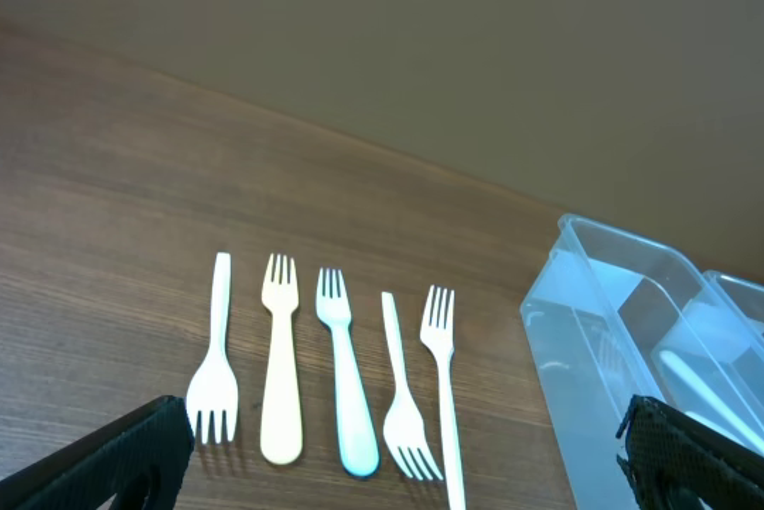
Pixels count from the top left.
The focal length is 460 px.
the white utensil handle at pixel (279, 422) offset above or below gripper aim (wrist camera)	Down 12.3cm.
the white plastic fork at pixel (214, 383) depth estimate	25.9cm.
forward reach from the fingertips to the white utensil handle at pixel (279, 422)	11.8cm.
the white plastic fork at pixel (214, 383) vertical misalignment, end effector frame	Down 10.6cm.
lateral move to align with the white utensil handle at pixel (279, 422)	Left 7.3cm.
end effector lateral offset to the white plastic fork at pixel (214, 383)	Left 11.1cm.
